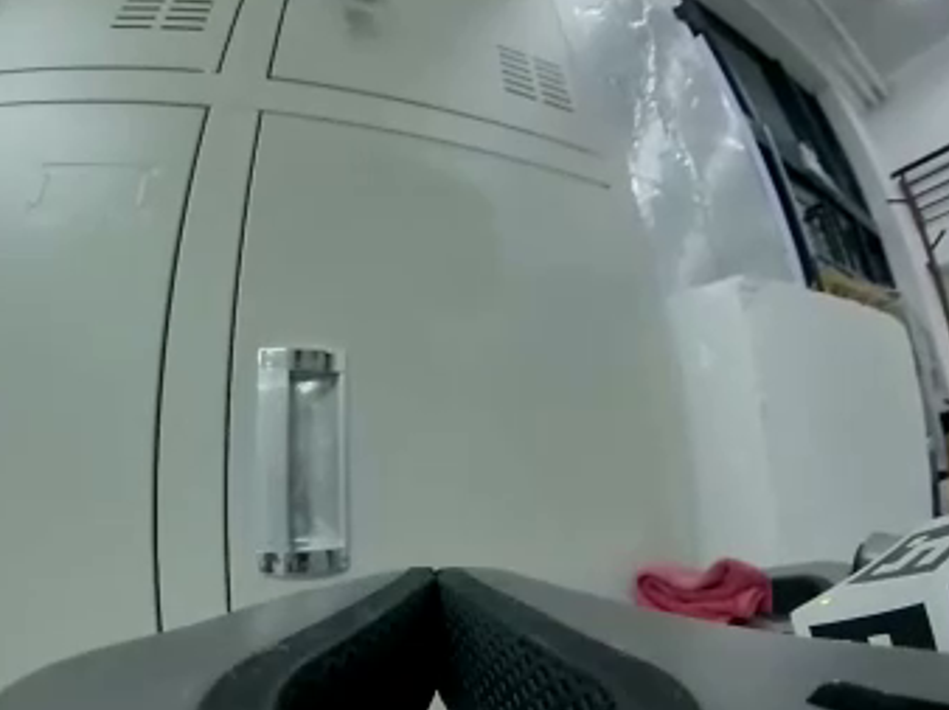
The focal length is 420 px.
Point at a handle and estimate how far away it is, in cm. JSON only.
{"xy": [304, 498], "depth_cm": 18.8}
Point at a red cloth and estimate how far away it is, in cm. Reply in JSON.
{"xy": [734, 590], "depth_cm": 18.2}
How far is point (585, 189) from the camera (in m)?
0.300
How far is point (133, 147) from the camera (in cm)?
19.5
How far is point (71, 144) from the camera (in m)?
0.182
